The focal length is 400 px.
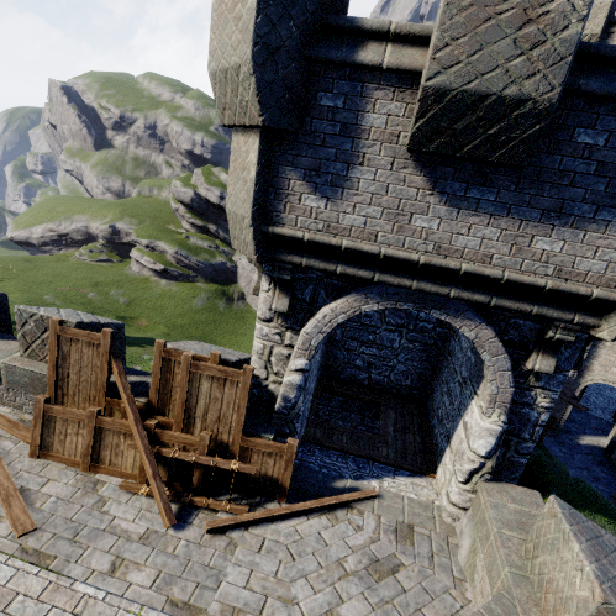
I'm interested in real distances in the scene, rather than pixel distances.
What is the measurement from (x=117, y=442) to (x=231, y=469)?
77.0 inches

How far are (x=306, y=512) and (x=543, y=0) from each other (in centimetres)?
711

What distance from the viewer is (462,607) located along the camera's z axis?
17.4ft

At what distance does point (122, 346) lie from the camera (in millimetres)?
8519

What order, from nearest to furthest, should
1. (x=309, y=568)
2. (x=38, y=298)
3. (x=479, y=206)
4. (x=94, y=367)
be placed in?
(x=479, y=206) < (x=309, y=568) < (x=94, y=367) < (x=38, y=298)

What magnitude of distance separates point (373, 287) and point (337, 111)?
2391mm

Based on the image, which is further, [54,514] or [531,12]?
[54,514]

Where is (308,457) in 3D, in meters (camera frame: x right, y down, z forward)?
(-0.01, 3.03, 7.79)

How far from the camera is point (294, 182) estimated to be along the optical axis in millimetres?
5452

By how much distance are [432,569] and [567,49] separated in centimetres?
672

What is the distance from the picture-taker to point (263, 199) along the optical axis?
5.55m

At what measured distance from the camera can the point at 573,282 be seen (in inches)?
201

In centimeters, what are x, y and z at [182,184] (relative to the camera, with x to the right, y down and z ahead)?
(-1876, -1811, 5946)

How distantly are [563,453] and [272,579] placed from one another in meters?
16.3

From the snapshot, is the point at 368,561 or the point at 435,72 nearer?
the point at 435,72

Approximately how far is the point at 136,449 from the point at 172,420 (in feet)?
2.31

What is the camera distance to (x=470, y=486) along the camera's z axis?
6.41 metres

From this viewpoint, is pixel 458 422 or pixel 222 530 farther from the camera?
pixel 458 422

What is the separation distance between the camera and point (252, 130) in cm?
536

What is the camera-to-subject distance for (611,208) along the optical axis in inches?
190

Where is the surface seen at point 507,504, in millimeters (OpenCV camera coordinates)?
(3057, 3021, 5951)

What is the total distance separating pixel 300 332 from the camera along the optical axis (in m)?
6.34

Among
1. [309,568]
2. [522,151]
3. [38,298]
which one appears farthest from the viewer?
[38,298]
